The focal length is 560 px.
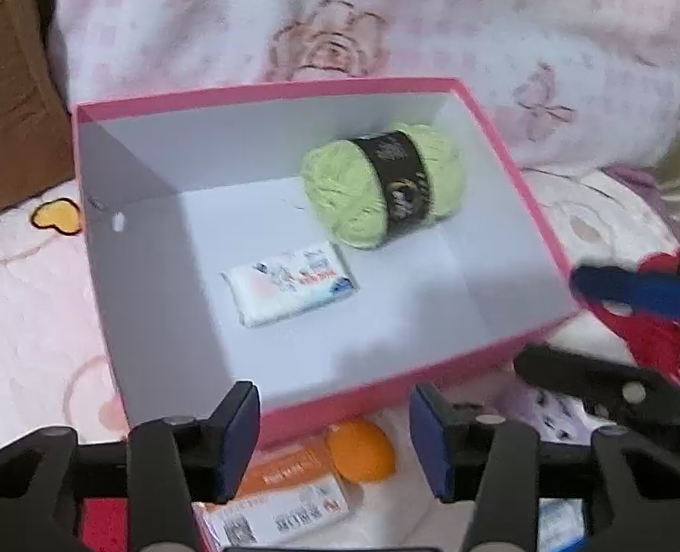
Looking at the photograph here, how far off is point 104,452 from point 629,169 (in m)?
0.608

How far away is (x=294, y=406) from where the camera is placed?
0.253 meters

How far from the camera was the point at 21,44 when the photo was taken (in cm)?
29.6

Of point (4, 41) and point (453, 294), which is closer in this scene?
point (4, 41)

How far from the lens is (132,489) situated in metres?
0.075

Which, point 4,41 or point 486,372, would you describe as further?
point 486,372

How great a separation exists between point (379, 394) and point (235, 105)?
20.1 cm

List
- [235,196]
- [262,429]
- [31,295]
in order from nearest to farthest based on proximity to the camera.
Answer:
[262,429] → [31,295] → [235,196]

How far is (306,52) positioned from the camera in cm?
38.3

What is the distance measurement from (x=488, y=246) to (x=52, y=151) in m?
0.329

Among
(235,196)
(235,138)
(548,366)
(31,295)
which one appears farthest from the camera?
(235,196)

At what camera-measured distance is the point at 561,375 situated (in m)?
0.168

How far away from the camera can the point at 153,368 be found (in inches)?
13.60

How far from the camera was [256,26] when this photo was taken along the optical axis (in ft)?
1.158

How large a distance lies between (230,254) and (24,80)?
192mm

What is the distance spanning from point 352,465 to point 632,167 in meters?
0.459

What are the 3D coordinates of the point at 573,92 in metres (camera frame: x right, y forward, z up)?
(0.216, 0.468, 0.168)

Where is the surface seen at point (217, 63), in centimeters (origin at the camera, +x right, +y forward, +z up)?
(-8.4, 36.5, 14.7)

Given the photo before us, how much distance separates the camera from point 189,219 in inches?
15.96

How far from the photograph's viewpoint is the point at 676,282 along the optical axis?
0.612ft

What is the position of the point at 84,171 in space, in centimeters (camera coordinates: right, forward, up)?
(-17.0, 34.4, 6.9)

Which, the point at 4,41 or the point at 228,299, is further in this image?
the point at 228,299

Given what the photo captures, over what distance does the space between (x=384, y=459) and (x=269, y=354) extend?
0.104 m
